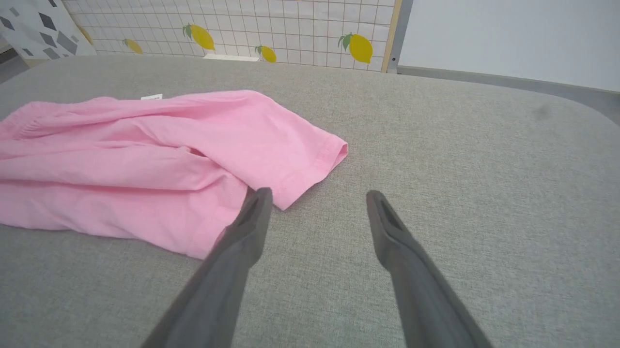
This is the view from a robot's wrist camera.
the point at [83, 89] depth value - 34.3 cm
the point at [432, 180] minus the point at [222, 308] depth - 16.5 cm
sensor-to-point at [104, 181] distance - 18.8 cm
depth to the point at [558, 225] - 19.8 cm
